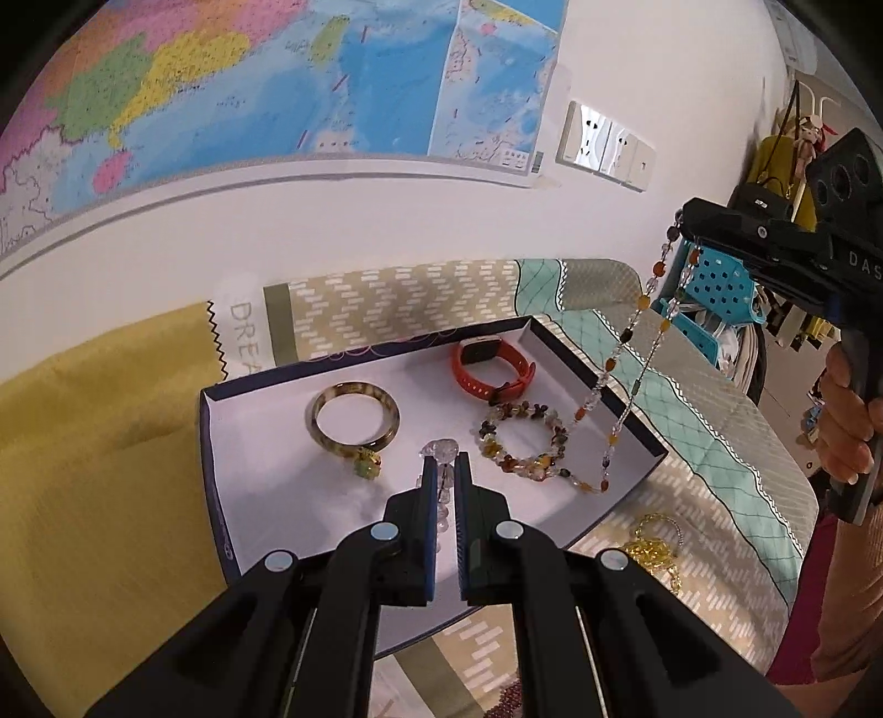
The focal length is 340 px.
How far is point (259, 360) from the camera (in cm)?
27.5
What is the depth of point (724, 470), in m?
0.25
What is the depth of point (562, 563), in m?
0.07
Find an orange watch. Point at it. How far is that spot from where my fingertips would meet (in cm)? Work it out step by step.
Where the fingertips would meet: at (441, 470), depth ≈ 13.1 cm
Orange watch: at (476, 350), depth ≈ 29.0 cm
Ahead = object depth - fingertip depth = 29.0 - 13.1 = 15.9 cm
Right of the fingertips ≈ 3.0 cm
Down from the fingertips ≈ -6.2 cm
Straight-line distance = sqrt(ahead^2 + right^2 + down^2) = sqrt(15.9^2 + 3.0^2 + (-6.2)^2) = 17.3 cm
